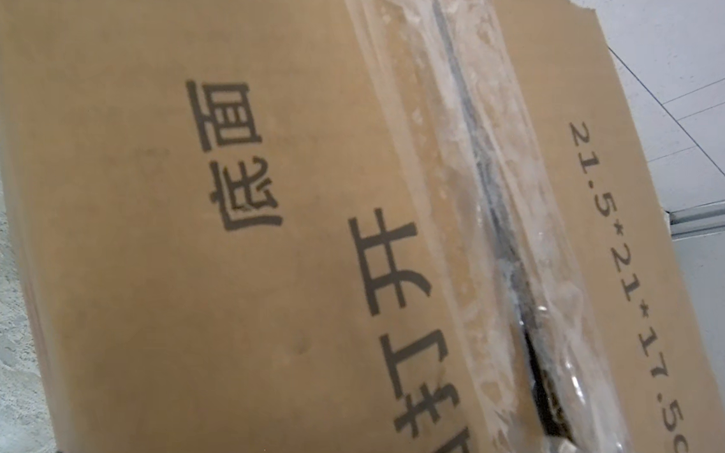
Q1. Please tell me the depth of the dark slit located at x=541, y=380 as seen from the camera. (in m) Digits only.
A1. 0.114

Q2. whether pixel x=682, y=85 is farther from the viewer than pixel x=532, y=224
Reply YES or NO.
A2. YES.

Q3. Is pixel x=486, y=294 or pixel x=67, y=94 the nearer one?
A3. pixel x=67, y=94

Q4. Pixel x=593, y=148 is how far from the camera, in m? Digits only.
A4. 0.162

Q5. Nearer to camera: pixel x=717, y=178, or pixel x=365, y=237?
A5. pixel x=365, y=237

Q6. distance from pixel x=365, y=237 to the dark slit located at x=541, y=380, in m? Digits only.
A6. 0.060

